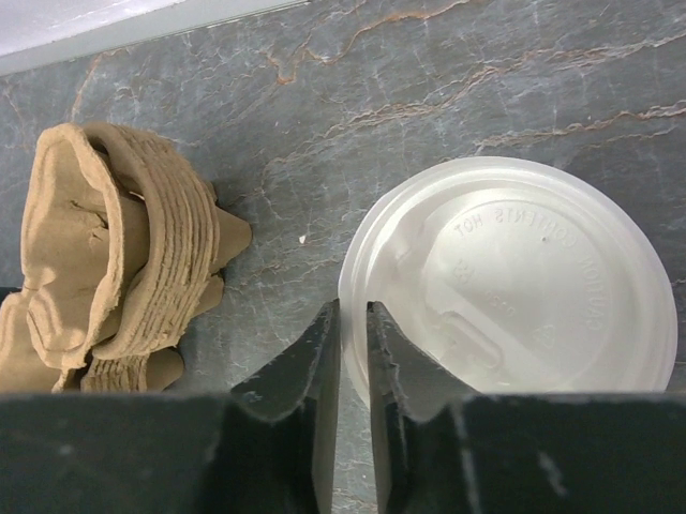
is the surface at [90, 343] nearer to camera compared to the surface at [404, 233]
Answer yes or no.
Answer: no
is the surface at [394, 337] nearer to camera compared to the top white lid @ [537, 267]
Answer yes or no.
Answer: yes
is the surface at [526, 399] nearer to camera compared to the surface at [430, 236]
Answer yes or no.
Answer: yes
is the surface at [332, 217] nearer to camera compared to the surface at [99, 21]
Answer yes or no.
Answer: yes
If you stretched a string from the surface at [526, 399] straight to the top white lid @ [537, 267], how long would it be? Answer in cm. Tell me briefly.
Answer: About 10.4cm apart.
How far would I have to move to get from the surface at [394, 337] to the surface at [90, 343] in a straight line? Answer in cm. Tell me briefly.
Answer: approx 15.6cm
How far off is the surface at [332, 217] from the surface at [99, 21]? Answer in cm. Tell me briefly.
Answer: Straight line: 30.3cm.
